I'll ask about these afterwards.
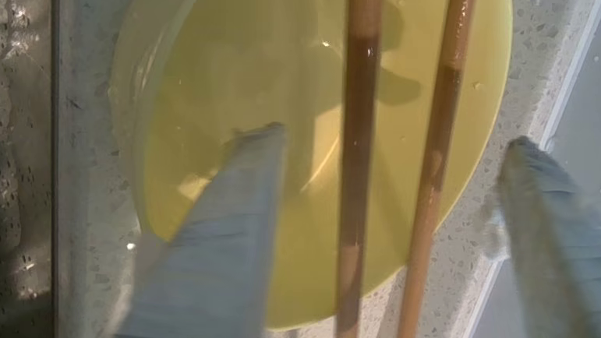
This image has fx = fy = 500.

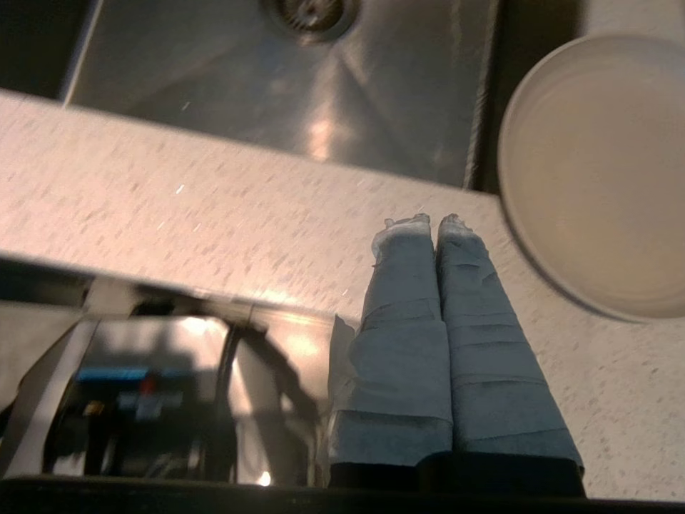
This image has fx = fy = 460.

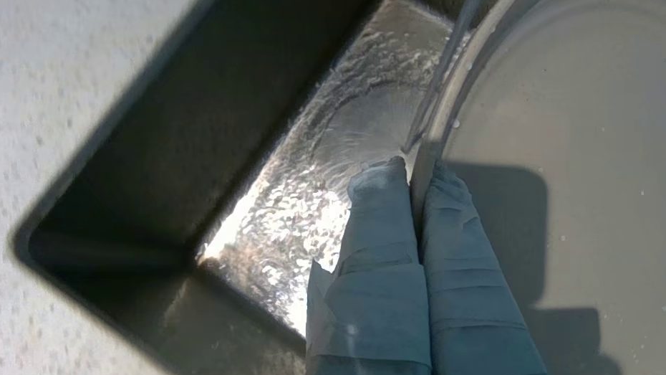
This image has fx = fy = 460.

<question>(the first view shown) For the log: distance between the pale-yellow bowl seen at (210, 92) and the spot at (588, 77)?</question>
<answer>18.1 cm</answer>
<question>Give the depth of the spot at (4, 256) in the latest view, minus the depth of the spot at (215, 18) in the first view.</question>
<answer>10.8 cm</answer>
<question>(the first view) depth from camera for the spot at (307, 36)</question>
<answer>16.9 cm</answer>
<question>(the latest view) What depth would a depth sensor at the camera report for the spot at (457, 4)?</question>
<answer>49.8 cm</answer>
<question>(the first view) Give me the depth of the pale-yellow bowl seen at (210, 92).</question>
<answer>15.9 cm</answer>
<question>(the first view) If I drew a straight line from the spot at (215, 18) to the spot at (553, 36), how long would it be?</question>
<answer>15.3 cm</answer>
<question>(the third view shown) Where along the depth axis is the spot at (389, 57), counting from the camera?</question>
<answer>52.2 cm</answer>
